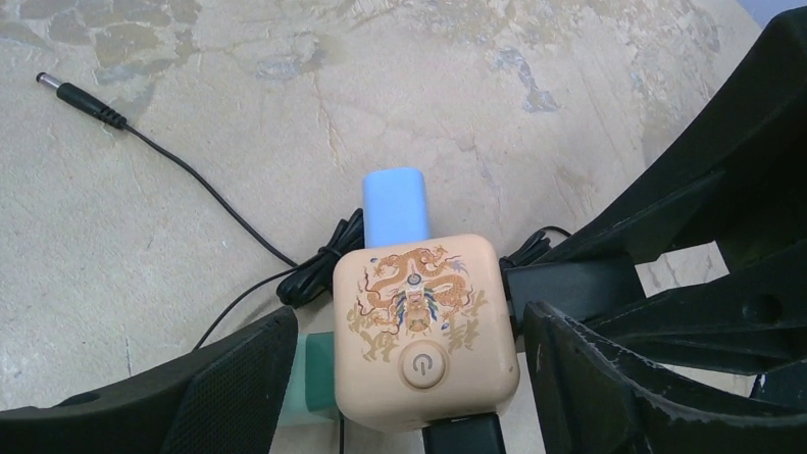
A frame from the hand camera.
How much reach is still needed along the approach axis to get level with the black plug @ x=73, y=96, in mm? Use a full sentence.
In the gripper's forward direction, the gap from the tips to the black plug @ x=73, y=96 measures 91 mm.
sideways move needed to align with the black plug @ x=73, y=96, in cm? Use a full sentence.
Seen from the wrist camera, the black plug @ x=73, y=96 is offset from the fingertips by 15.0 cm left.
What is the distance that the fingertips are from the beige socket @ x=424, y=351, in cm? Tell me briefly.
The beige socket @ x=424, y=351 lies roughly 2.1 cm from the fingertips.
